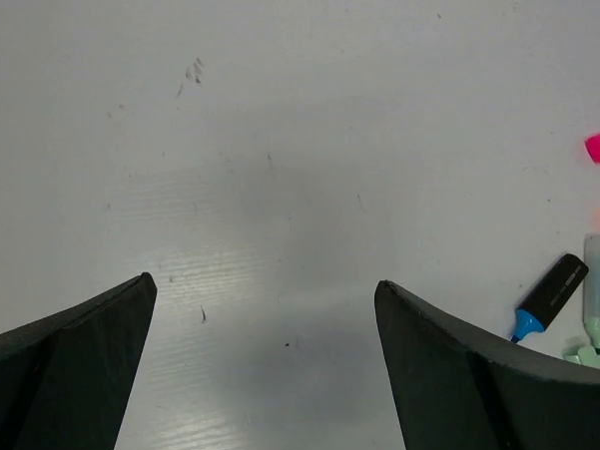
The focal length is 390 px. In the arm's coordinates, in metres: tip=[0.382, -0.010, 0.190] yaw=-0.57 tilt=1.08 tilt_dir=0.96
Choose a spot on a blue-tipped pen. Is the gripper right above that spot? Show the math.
Blue-tipped pen: at (552, 296)
Going straight down, the gripper lands at: (255, 305)
Offset right in the picture ≈ 0.253 m
Offset up in the picture ≈ 0.010 m
Picture right, in the arm's axes = (cos(yaw), sin(yaw)) = (cos(-0.57), sin(-0.57)) = (0.842, -0.540)
Picture up, in the arm's axes = (-sin(yaw), cos(yaw)) = (0.540, 0.842)
Move = offset right · picture right + offset up · picture up = 0.253 · (0.842, -0.540) + 0.010 · (0.540, 0.842) = (0.218, -0.128) m
New position = tip + move = (0.382, -0.010) + (0.218, -0.128) = (0.600, -0.138) m
Length of the move = √(0.218² + (-0.128)²) = 0.253 m
Lined up (within 0.02 m)? 0.253 ≥ 0.02, so no
